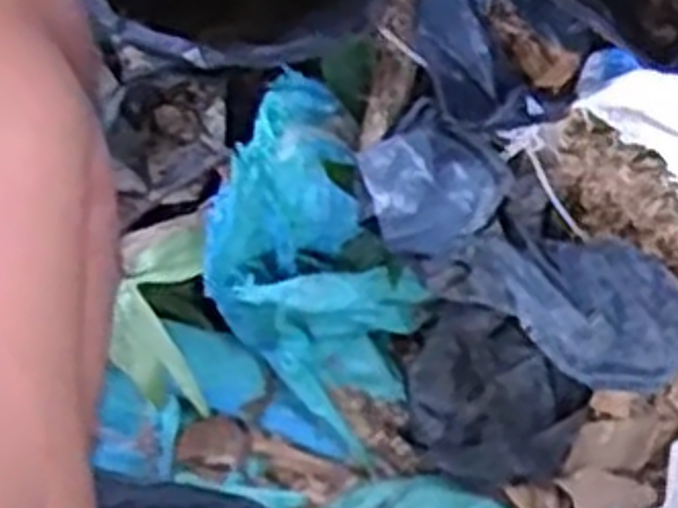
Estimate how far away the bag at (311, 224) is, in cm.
66.1
